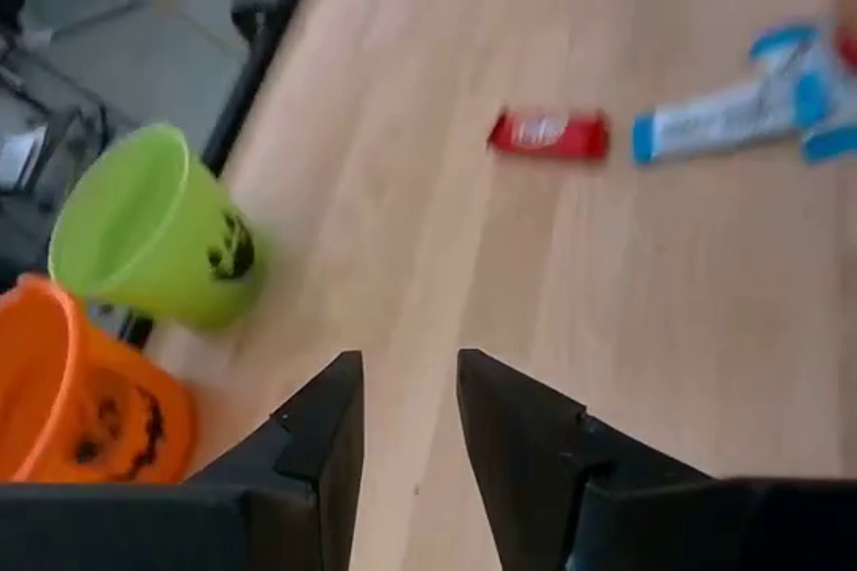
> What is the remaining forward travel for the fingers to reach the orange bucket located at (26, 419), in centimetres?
23.9 centimetres
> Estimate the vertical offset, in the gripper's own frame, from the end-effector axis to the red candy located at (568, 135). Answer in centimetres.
3.6 centimetres up
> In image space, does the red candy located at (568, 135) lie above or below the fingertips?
Above
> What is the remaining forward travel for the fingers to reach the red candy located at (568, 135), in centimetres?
26.5 centimetres
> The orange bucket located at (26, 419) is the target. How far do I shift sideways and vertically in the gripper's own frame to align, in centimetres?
26.8 centimetres left, 17.3 centimetres down
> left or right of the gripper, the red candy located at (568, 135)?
Right
